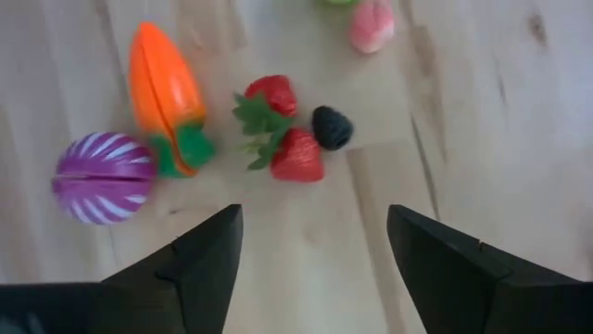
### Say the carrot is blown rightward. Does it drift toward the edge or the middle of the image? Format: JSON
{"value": "the middle"}

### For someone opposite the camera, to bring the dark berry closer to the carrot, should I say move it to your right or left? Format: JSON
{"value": "right"}

